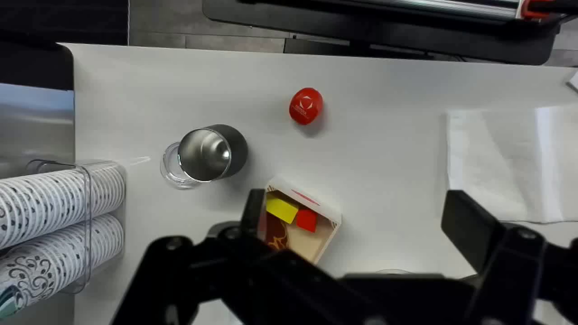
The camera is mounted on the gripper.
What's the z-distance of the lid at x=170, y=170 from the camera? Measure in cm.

60.8 cm

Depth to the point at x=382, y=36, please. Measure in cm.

56.6 cm

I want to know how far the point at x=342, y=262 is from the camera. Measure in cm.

58.6 cm

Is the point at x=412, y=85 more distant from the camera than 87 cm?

No

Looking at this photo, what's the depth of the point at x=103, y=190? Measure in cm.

57.0 cm

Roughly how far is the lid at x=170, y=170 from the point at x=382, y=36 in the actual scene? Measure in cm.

44.4 cm

